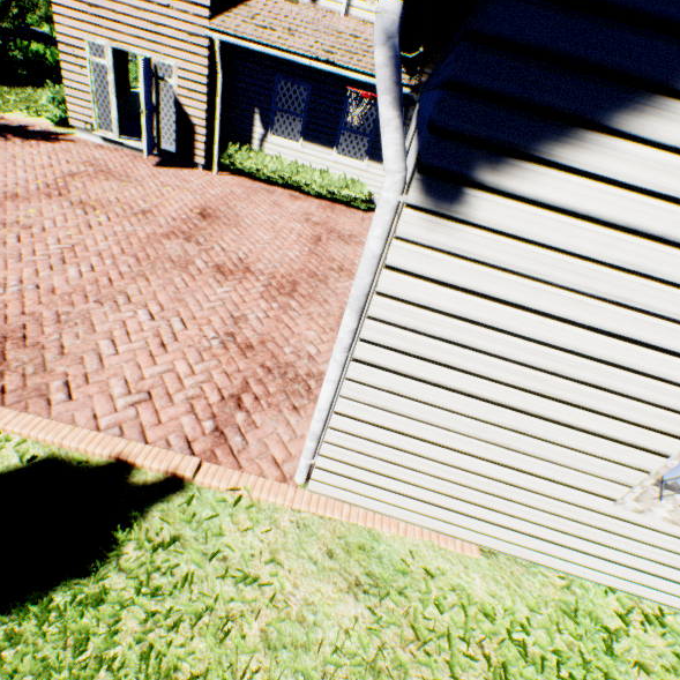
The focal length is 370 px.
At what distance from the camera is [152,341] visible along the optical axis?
443 cm

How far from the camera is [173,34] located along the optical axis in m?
8.93

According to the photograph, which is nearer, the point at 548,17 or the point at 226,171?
the point at 548,17

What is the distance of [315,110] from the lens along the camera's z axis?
33.9 feet

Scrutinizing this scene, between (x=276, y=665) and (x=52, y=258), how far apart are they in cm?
592

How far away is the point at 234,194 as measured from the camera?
9.60 metres

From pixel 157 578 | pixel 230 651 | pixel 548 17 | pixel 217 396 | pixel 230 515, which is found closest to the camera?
pixel 548 17

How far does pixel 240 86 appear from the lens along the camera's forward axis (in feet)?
33.8

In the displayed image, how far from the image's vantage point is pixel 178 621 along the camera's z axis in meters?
2.26

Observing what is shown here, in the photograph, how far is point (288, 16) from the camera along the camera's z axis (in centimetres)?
893

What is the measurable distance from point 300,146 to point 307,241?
4.53 m

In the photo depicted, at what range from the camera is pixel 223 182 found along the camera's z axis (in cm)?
1020

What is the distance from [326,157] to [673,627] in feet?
37.7

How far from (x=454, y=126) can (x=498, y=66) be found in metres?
0.25

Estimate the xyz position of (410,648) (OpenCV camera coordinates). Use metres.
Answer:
(0.46, 2.02, 2.45)

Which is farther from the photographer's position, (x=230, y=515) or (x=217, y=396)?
(x=217, y=396)

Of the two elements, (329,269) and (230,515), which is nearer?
(230,515)

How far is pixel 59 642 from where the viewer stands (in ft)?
6.94

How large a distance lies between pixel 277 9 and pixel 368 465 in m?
11.1

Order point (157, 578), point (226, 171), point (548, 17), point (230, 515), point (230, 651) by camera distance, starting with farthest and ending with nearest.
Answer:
point (226, 171)
point (230, 515)
point (157, 578)
point (230, 651)
point (548, 17)

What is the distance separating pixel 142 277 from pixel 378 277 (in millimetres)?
4580

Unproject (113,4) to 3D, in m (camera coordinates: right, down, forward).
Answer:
(-5.53, -8.20, 8.79)

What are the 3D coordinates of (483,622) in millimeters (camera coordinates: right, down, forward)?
(1022, 2027, 2697)
